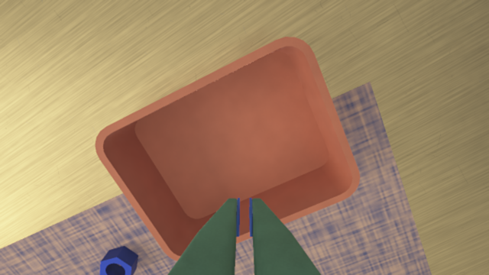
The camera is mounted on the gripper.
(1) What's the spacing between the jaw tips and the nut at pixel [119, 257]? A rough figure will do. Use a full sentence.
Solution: Measured at the fingertips, my distance to the nut at pixel [119, 257] is 23 cm.
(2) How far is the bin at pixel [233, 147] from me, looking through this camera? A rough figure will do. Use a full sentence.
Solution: The camera is separated from the bin at pixel [233, 147] by 28 cm.
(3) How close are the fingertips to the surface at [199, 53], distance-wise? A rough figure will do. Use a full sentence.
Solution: Distance from the claw tips to the surface at [199, 53] is estimated at 17 cm.
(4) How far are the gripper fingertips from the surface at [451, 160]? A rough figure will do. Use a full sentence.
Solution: The Euclidean distance from the gripper fingertips to the surface at [451, 160] is 27 cm.
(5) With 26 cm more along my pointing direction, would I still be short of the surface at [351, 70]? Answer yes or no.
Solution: no
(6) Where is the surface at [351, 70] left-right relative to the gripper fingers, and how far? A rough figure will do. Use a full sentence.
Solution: The lateral shift required before the jaws line up with the surface at [351, 70] is 11 cm to the right.
